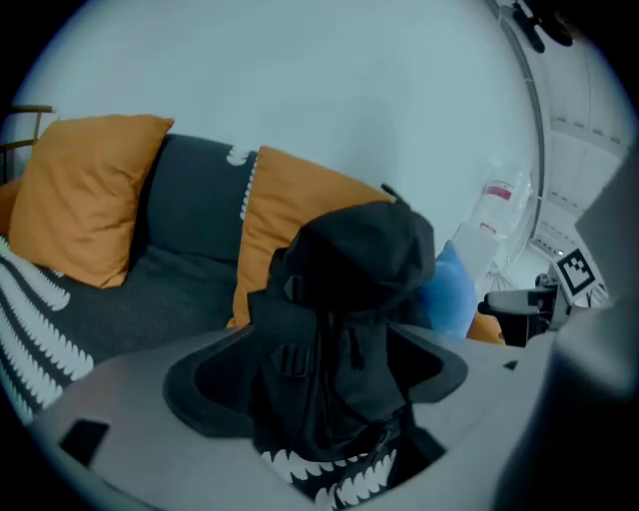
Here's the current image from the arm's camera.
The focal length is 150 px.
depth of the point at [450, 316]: 27 centimeters.
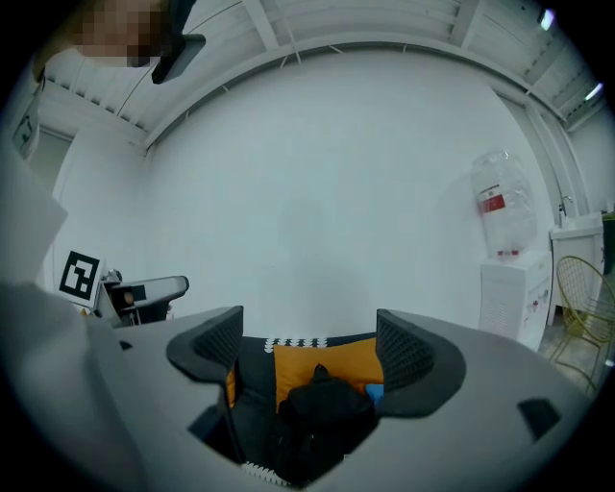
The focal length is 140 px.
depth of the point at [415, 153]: 55 centimeters.
